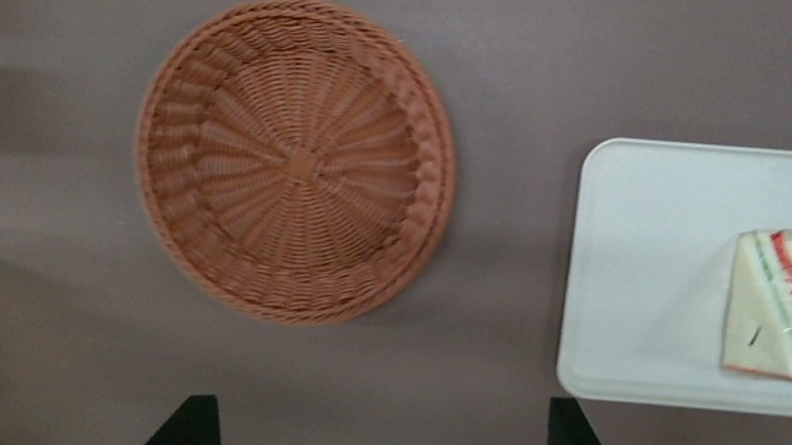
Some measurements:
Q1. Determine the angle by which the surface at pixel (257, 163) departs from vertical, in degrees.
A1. 85

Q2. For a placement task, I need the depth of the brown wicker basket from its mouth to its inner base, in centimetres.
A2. 4.5

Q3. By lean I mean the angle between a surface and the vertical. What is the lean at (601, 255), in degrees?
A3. 89

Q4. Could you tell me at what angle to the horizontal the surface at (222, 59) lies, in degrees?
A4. 61

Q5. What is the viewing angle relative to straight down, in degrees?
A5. 13

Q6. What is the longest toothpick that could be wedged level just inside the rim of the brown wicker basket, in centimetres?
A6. 27.3

